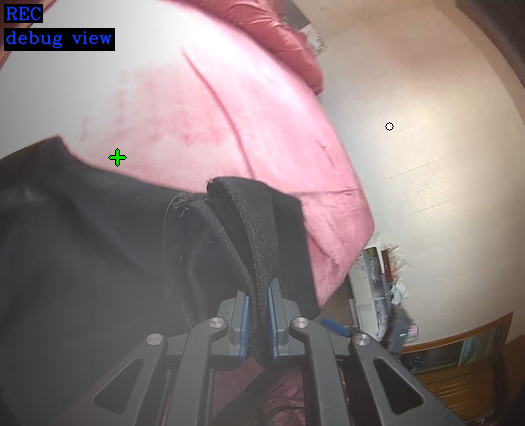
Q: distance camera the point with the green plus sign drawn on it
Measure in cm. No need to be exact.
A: Depth: 16 centimeters.
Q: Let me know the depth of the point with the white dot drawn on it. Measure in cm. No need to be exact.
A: Looks like 136 centimeters.
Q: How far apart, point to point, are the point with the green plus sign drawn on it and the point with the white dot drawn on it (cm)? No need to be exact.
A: My estimate is 195 centimeters.
